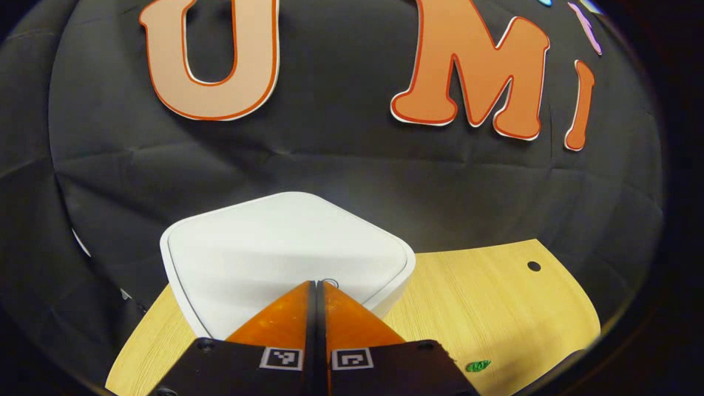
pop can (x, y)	No pop can in this image.
